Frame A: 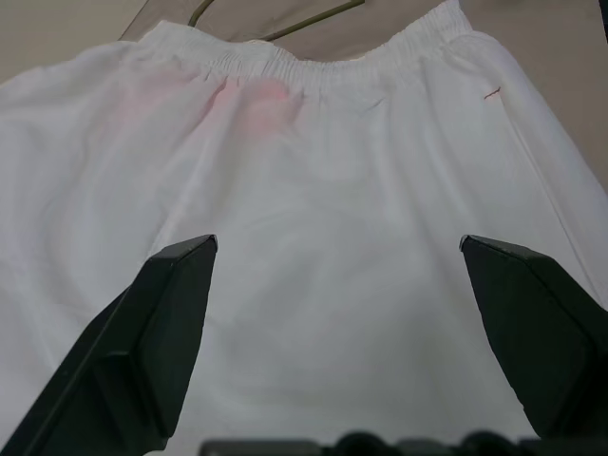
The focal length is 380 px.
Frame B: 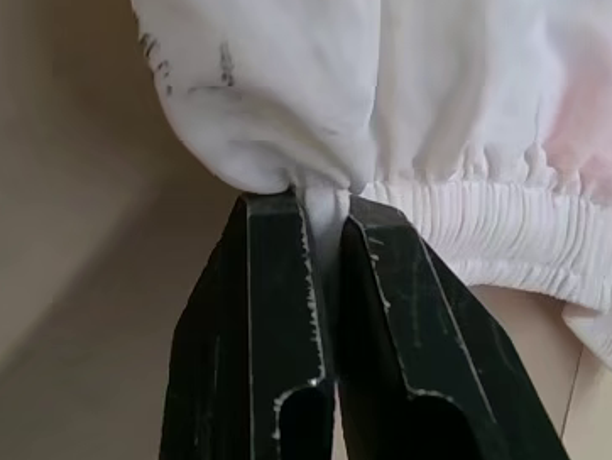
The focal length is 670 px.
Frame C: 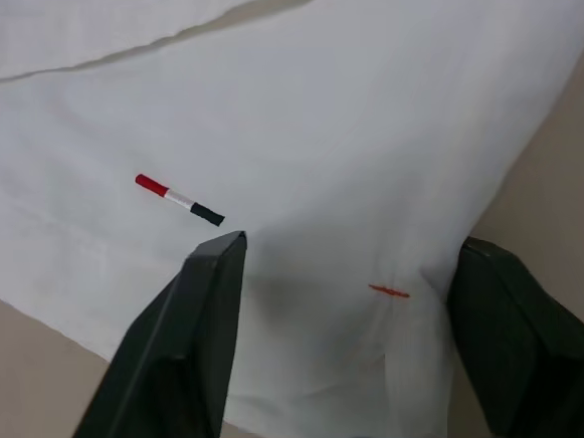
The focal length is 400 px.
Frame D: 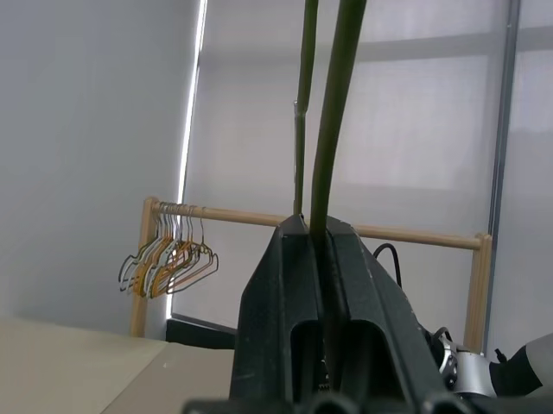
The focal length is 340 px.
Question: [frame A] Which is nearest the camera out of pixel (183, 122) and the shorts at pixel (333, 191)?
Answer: The closer one is the shorts at pixel (333, 191).

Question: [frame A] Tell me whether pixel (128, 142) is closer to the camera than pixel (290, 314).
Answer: nope

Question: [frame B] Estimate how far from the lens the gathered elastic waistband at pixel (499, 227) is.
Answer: 12.9 cm, roughly.

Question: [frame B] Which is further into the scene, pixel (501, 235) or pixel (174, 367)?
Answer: Farther: pixel (501, 235)

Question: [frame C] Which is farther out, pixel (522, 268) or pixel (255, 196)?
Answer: My answer is pixel (255, 196).

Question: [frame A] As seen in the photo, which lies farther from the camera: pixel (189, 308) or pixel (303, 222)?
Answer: I'd go with pixel (303, 222).

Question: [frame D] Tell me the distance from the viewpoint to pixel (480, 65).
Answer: That's 108.9 cm.

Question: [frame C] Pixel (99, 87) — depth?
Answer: About 13.1 cm from the camera.

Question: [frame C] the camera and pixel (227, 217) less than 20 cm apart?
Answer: yep

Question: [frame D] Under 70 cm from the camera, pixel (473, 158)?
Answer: nope

